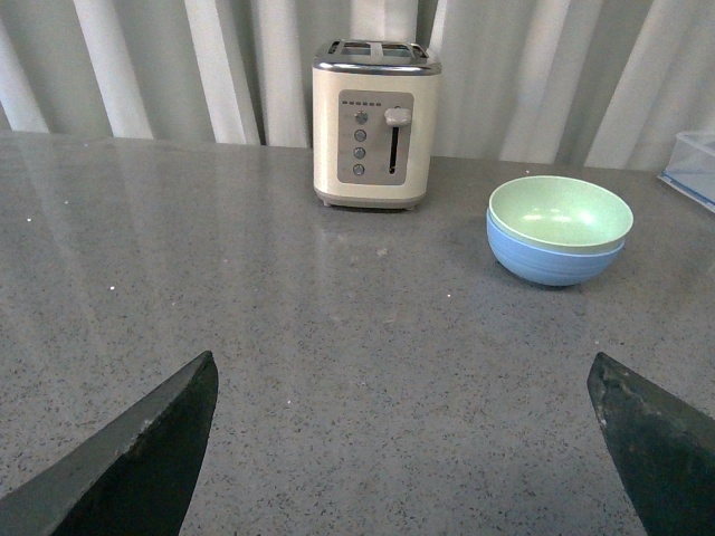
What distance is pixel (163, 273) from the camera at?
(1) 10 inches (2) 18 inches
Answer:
(2) 18 inches
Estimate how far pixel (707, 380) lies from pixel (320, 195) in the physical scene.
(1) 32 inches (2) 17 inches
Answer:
(2) 17 inches
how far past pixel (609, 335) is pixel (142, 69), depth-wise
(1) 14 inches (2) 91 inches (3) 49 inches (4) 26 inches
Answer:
(1) 14 inches
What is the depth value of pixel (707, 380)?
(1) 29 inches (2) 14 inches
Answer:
(2) 14 inches
